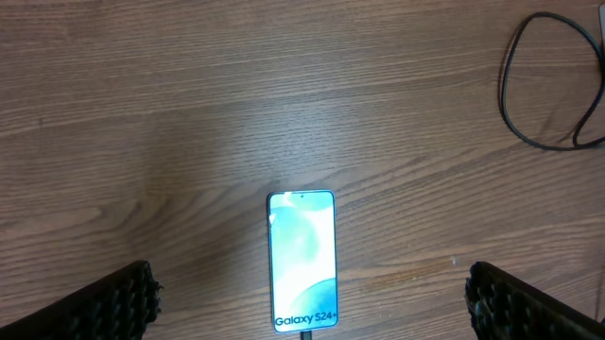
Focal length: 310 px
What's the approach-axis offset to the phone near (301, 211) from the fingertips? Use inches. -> roughly 8.5 inches
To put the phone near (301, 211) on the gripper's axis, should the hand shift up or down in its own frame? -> down
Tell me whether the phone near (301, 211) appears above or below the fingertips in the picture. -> above
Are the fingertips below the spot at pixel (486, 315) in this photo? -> no
